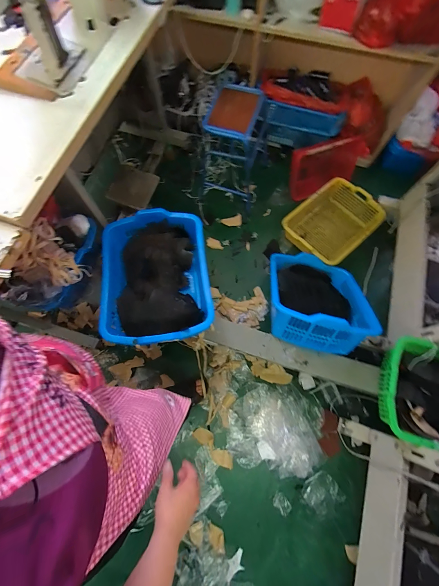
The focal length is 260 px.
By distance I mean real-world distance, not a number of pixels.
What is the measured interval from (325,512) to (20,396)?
51.30 inches

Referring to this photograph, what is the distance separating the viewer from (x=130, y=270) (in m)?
1.03

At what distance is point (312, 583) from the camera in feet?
3.19

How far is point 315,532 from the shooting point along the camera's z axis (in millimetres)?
1033

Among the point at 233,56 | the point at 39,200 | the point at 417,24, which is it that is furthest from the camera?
the point at 233,56

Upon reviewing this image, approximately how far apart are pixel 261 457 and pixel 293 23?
1783 mm

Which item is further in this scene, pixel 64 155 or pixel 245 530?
pixel 245 530

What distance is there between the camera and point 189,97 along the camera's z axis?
1.36m

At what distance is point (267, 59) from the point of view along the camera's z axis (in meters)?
1.29

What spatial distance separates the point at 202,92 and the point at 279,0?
1.573 ft

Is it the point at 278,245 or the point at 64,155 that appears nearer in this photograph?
the point at 64,155

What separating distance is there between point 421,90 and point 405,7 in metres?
0.36

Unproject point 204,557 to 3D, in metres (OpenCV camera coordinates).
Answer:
(-0.057, 1.024, 1.007)

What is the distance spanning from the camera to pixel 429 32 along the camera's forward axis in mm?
927

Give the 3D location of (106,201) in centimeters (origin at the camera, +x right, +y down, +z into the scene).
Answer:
(-62.1, -50.3, 139.9)

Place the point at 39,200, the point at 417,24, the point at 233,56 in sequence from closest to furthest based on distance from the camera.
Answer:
the point at 39,200, the point at 417,24, the point at 233,56

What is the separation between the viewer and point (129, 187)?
140.5 cm

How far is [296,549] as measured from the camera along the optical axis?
101.9 centimetres

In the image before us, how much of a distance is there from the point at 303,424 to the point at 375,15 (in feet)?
5.16

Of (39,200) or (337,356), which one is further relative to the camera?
(337,356)

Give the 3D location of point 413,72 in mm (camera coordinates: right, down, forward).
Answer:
(857, -972, 1129)

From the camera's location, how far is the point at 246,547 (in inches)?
40.26

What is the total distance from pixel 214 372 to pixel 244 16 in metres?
1.49
